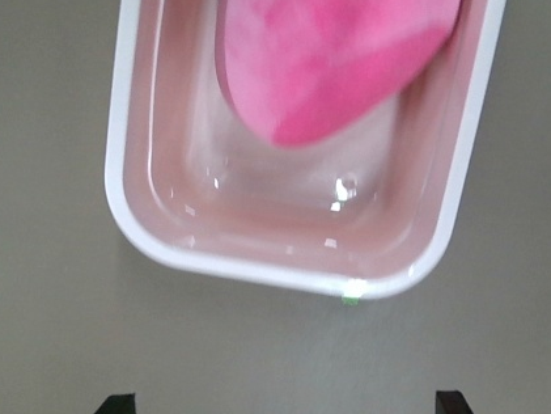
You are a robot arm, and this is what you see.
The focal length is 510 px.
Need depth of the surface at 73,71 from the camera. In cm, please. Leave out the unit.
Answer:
47.1
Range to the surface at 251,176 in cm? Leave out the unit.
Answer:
45.2
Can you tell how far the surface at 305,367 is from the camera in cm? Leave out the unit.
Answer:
50.6
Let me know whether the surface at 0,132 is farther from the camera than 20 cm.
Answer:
Yes.
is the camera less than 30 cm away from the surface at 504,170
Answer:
No.
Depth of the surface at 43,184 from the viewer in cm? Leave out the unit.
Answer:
49.0
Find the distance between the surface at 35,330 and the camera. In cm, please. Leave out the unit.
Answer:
51.3
